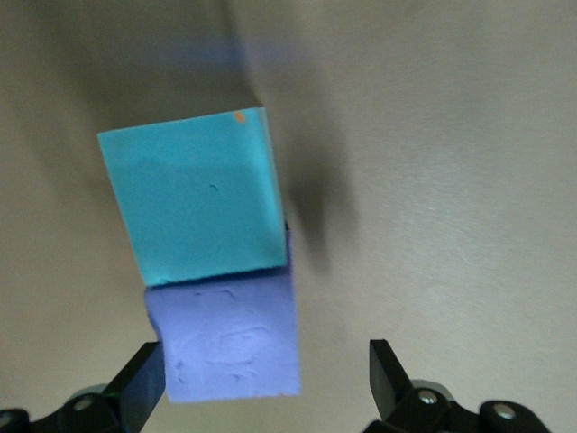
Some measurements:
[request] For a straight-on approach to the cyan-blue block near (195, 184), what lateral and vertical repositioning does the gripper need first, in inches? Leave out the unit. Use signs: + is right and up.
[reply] [-1.0, 3.0]
